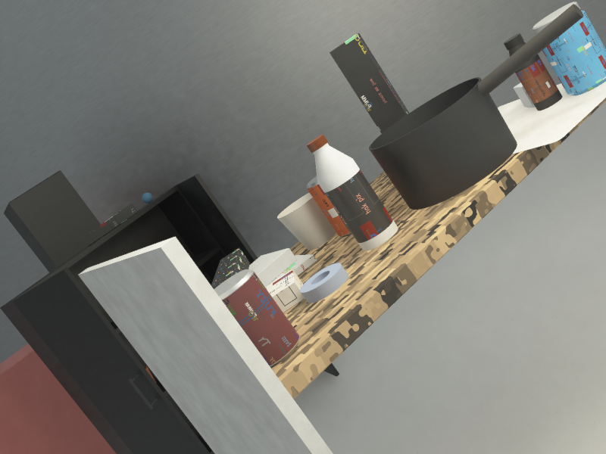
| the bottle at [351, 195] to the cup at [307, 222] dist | 23.7 centimetres |
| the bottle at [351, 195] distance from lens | 102.0 centimetres |
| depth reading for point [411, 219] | 105.4 centimetres |
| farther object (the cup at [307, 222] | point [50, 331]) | Point [50, 331] |
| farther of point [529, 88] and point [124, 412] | Point [124, 412] |
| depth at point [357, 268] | 100.0 centimetres |
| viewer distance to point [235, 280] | 85.2 centimetres |
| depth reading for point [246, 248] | 230.6 centimetres |
